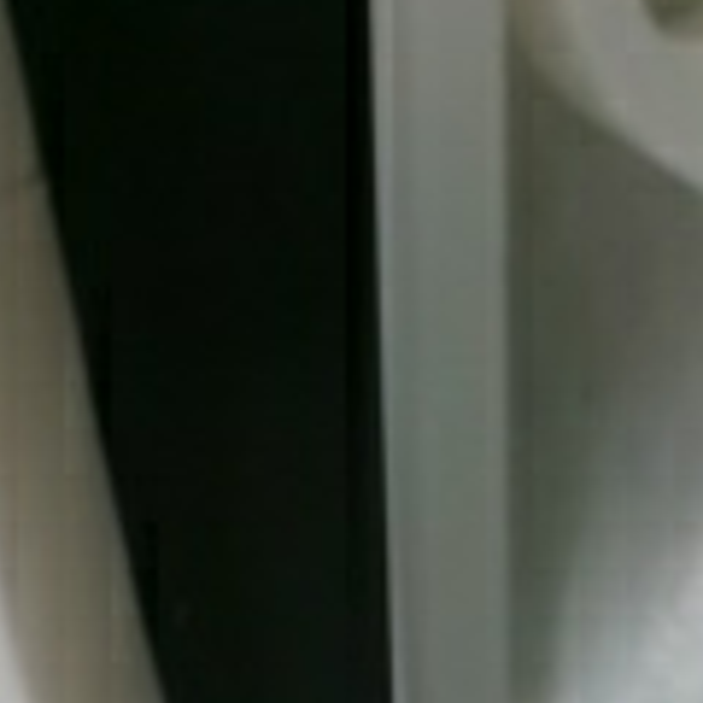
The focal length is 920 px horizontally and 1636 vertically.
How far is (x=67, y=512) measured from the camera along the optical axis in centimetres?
10.0

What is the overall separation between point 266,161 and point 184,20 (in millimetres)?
13

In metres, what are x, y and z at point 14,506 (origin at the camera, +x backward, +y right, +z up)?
(-0.093, -0.033, -0.009)

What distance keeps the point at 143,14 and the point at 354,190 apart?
2.7 cm

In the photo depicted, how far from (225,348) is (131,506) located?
0.057ft

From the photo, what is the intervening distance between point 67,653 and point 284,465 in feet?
0.101

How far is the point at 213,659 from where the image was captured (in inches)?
4.78

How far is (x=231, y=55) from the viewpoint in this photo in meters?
0.110

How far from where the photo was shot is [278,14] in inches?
4.31

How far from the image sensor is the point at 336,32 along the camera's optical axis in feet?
0.358

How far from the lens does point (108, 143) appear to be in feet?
0.370

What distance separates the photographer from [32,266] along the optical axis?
0.338 ft

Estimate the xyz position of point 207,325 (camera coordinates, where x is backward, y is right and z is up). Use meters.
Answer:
(-0.115, -0.018, 0.002)

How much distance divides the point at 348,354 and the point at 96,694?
0.037m

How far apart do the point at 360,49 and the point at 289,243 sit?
0.051 ft

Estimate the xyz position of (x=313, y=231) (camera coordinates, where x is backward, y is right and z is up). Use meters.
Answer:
(-0.113, -0.005, 0.008)

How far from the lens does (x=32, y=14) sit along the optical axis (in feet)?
0.366

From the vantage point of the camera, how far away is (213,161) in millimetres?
112
